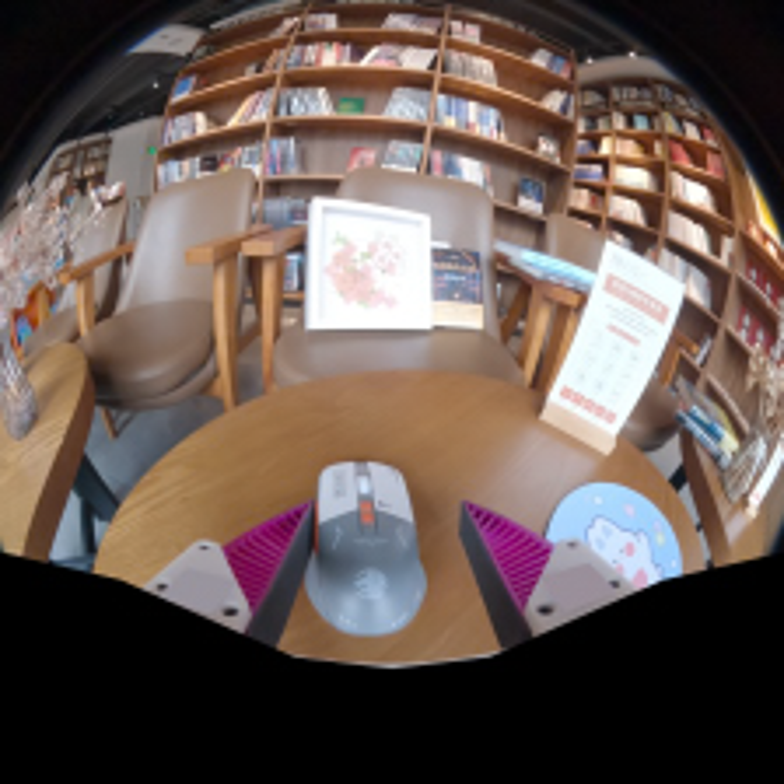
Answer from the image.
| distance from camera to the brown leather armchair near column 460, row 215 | 74 centimeters |
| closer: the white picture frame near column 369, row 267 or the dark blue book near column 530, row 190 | the white picture frame |
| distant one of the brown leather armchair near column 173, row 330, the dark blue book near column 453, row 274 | the dark blue book |
